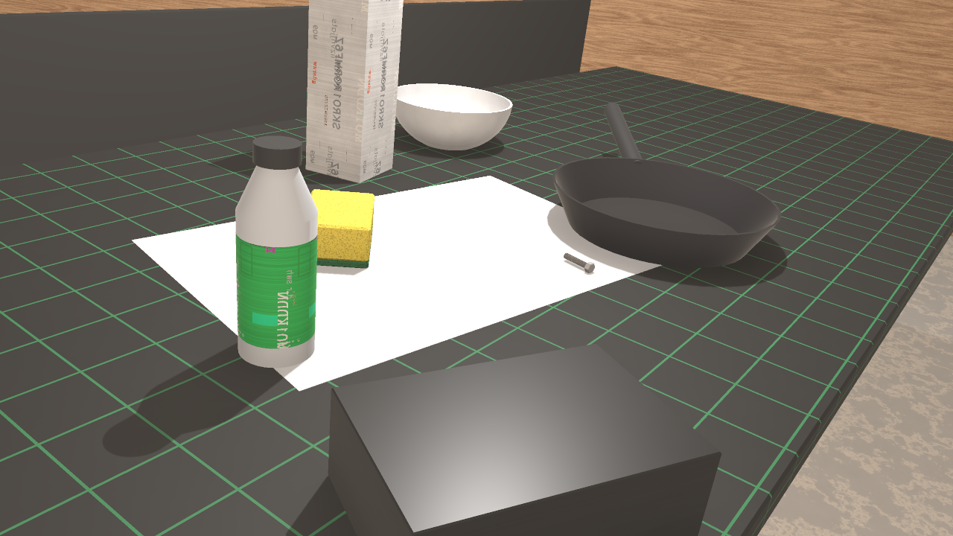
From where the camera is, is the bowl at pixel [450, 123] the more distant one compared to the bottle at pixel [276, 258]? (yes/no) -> yes
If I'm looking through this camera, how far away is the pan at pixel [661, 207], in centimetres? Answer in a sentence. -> It's roughly 92.0cm from the lens.
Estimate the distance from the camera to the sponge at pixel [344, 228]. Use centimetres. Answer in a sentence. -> It's about 67.4cm away.
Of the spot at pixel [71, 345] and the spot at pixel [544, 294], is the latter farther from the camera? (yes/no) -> yes
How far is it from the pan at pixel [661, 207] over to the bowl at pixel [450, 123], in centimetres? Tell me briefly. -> Estimated: 28.3cm.
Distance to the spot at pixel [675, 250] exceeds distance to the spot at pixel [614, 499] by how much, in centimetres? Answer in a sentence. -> I'd say 37.4cm.
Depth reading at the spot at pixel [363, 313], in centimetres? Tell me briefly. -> Roughly 61.6cm from the viewpoint.
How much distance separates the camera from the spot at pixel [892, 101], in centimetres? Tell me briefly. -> Looks like 303.1cm.
